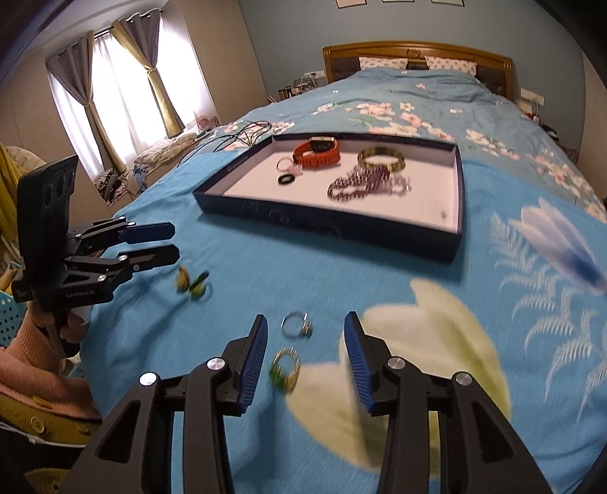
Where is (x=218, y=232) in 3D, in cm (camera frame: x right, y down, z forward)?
(-9.5, -3.4, 24.4)

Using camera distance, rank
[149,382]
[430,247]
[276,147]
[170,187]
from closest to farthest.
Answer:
[149,382]
[430,247]
[276,147]
[170,187]

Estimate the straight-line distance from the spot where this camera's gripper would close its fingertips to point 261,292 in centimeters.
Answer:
5.9

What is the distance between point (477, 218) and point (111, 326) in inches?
15.42

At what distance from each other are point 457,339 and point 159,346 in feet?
0.72

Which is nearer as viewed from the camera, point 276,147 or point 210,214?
point 210,214

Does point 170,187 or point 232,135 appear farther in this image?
point 232,135

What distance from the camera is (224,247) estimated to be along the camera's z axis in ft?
0.73

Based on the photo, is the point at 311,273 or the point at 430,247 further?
the point at 311,273

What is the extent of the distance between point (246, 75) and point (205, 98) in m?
0.59

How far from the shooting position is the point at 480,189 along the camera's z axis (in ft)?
0.65

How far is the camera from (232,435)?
10.6cm

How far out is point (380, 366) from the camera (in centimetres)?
7.8

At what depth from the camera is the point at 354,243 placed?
7.37 inches

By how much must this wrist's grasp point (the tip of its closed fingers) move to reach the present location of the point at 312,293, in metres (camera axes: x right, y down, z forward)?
(0.004, -0.015, 0.035)

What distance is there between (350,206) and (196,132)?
8.534 ft

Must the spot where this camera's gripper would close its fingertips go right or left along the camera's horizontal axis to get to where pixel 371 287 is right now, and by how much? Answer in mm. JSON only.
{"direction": "right", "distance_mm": 45}

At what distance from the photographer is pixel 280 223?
22.1cm

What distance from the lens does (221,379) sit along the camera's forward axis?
0.07 meters

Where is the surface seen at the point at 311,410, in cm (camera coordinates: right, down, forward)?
(0.4, 8.1, 11.0)

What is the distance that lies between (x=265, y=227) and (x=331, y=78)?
2411mm

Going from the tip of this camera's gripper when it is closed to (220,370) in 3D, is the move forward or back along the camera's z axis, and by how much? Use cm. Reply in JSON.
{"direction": "back", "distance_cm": 5.7}

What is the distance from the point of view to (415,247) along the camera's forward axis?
0.16 meters

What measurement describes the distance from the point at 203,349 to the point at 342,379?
0.10 metres

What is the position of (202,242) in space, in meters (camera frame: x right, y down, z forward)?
(-0.114, -0.023, 0.240)

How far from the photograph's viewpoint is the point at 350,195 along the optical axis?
0.759ft

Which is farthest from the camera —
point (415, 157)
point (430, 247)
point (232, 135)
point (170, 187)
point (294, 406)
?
point (232, 135)
